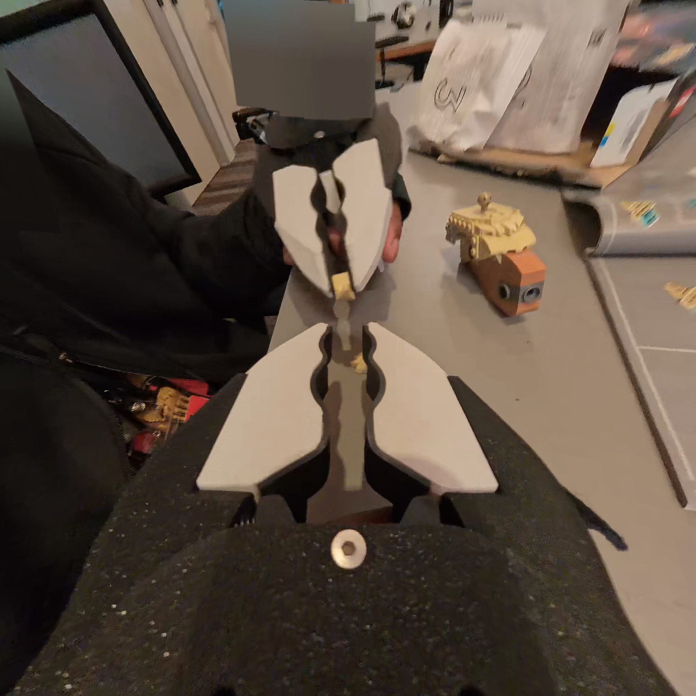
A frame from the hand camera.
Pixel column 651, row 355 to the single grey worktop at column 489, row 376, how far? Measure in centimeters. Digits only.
9.7
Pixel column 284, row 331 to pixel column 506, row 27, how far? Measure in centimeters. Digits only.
41.2
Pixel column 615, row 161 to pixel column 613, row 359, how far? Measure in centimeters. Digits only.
26.6
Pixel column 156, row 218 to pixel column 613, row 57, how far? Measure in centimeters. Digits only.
52.7
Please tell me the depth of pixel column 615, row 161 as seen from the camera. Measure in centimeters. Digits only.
31.2
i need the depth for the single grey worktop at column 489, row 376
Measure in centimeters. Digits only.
19.6
